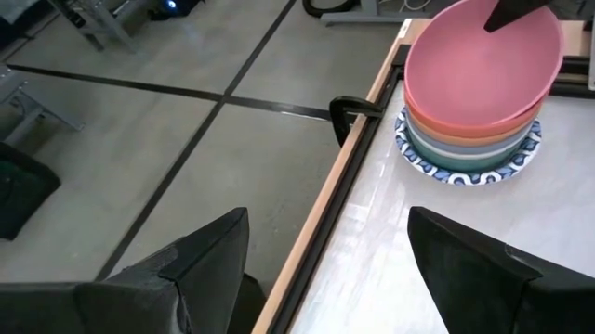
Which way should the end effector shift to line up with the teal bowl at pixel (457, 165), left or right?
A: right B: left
A: right

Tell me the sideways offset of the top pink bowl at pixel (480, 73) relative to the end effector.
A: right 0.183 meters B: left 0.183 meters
A: right 0.183 meters

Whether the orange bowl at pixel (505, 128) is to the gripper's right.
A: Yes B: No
A: Yes

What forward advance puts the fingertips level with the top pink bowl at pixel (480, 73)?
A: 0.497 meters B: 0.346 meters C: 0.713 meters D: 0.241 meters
D: 0.241 meters

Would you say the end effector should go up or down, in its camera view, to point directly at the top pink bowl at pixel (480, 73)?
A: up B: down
A: up

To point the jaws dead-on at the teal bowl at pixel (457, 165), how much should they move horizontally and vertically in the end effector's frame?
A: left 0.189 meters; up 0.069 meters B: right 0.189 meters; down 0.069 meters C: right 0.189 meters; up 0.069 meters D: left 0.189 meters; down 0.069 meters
B: right 0.189 meters; down 0.069 meters

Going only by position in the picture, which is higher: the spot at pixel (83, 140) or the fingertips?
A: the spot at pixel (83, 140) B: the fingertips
A: the spot at pixel (83, 140)

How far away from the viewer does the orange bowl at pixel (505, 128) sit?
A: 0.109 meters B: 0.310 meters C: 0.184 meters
B: 0.310 meters

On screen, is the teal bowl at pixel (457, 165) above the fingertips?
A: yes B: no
A: yes

